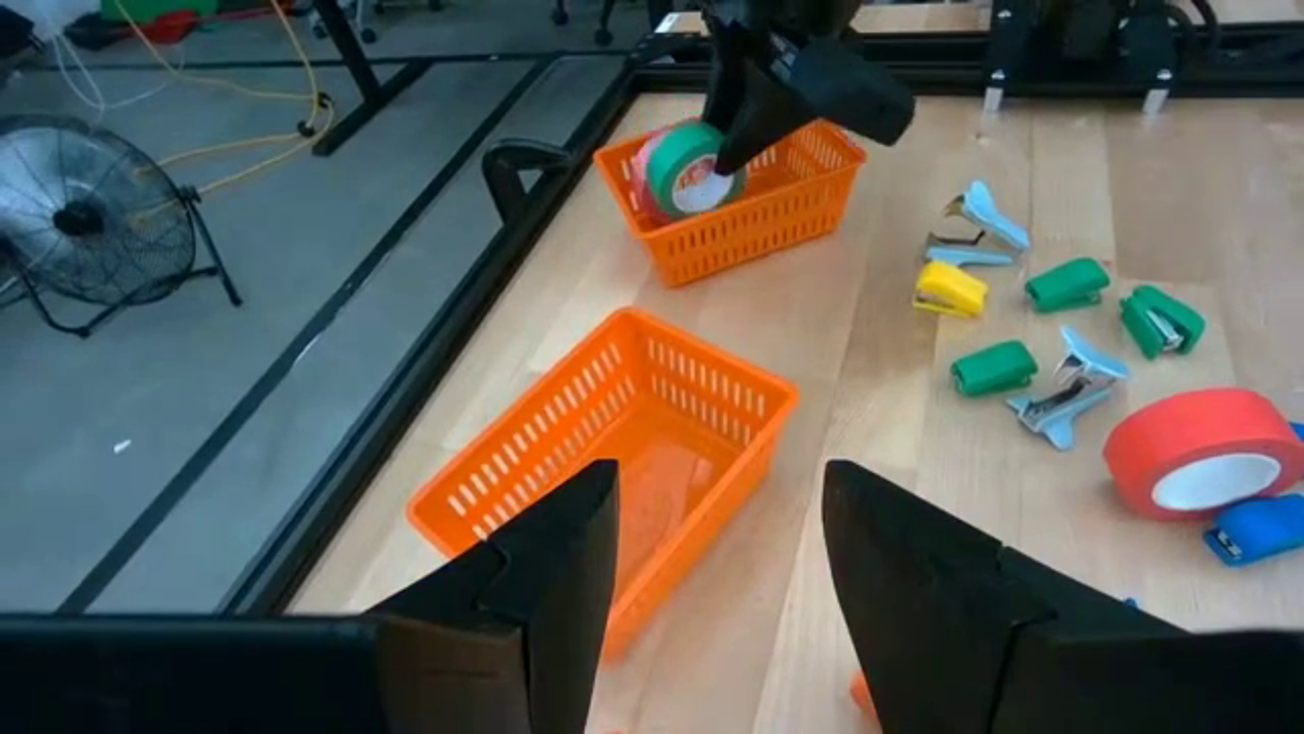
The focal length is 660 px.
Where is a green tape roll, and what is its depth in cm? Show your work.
Location: (689, 190)
Endpoints: (653, 195), (716, 154)
Apparent size = √((716 − 653)² + (195 − 154)²) = 75 px
Physical size ≈ 4.7 cm
Distance = focal length × physical size ÷ apparent size = 660 × 4.7 ÷ 75 = 41.4 cm
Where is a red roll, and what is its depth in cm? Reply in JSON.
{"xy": [1207, 449], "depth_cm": 24.4}
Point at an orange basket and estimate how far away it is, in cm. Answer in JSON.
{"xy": [644, 400], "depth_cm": 37.8}
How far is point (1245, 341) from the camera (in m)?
0.339
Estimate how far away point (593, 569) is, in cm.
8.2
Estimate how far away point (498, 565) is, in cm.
6.8
